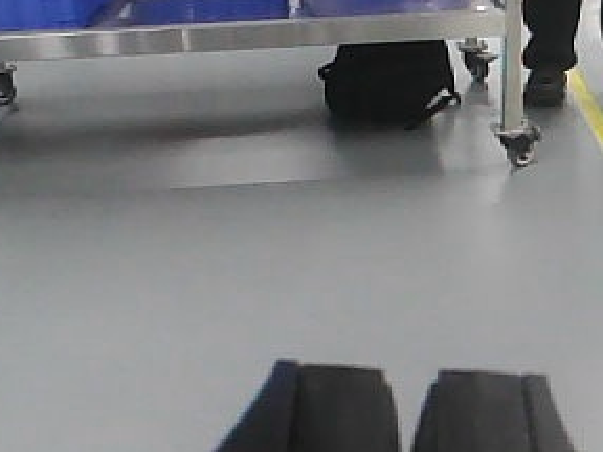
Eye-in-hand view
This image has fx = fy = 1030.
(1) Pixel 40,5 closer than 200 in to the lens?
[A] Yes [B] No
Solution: [A]
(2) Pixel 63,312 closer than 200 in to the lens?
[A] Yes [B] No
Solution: [A]
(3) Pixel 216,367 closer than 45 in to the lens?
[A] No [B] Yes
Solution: [A]
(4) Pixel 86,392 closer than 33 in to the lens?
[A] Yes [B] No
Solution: [B]
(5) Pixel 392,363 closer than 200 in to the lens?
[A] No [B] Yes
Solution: [B]
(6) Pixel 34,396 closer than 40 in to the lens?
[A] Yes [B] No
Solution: [B]
